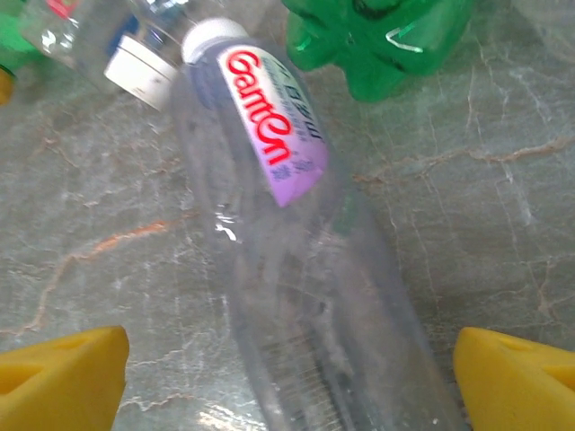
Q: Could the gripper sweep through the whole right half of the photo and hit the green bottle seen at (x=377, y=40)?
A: yes
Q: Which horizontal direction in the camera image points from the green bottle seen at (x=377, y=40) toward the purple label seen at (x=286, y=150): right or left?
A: left
